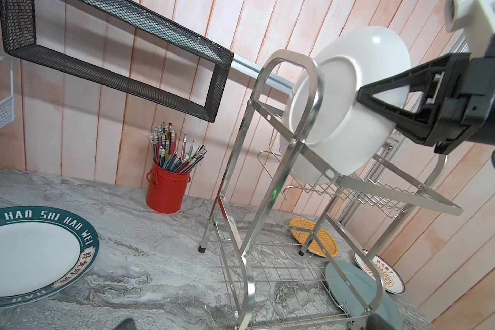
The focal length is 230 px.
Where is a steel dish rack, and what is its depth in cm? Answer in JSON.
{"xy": [276, 284], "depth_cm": 55.2}
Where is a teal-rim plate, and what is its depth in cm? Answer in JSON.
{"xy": [11, 254], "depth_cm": 36.9}
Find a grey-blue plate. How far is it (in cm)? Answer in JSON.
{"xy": [360, 279], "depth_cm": 67.4}
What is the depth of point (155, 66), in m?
0.54
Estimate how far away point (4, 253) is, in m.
0.37
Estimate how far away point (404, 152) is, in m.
0.88
